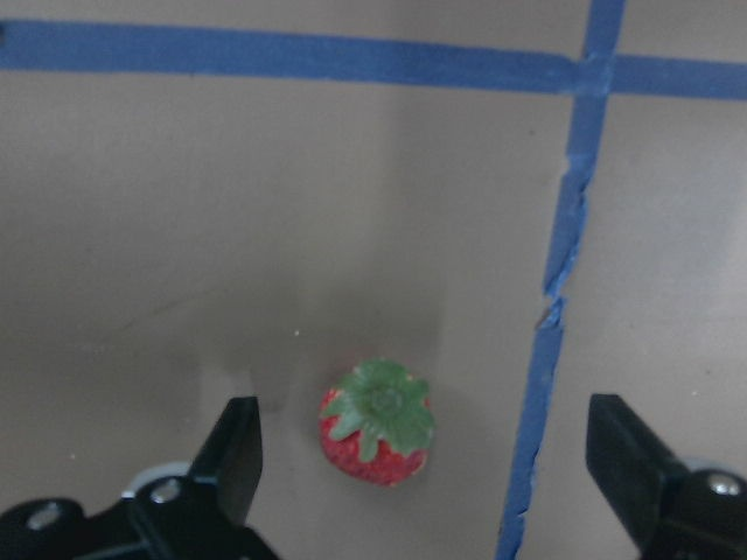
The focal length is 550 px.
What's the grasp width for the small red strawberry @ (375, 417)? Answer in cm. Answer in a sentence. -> The small red strawberry @ (375, 417) is approximately 3.0 cm in width.
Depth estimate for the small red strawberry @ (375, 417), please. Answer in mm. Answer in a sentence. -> In camera coordinates, the small red strawberry @ (375, 417) has a depth of 135 mm.
